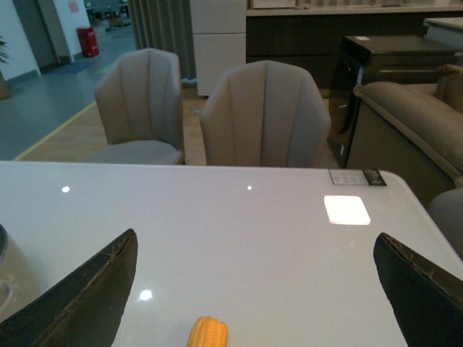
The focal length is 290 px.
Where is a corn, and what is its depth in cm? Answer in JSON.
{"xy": [210, 332], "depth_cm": 36.3}
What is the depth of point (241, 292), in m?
0.48
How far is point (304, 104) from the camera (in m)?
0.98
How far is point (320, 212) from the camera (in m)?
0.67
